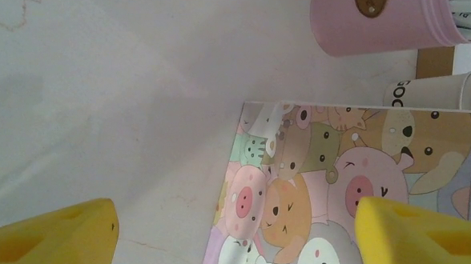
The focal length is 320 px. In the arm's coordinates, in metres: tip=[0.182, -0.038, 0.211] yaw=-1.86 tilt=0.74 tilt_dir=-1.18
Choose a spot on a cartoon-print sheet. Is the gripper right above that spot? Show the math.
Cartoon-print sheet: at (304, 162)
Spot straight below the gripper: (95, 137)
Offset right in the image ≈ 0.132 m
Offset up in the image ≈ -0.020 m
Image right, in the arm's axes = (cos(yaw), sin(yaw)) = (cos(-1.86), sin(-1.86)) = (-0.285, -0.958)
Image up, in the arm's axes = (-sin(yaw), cos(yaw)) = (0.958, -0.285)
Move = offset right × image right + offset up × image up = 0.132 × (-0.285, -0.958) + (-0.020) × (0.958, -0.285) = (-0.057, -0.121) m
New position = tip + move = (0.182, -0.038) + (-0.057, -0.121) = (0.125, -0.159) m
Distance to move = √((-0.057)² + (-0.121)²) = 0.134 m
Lined up (within 0.02 m)? 0.134 ≥ 0.02, so no
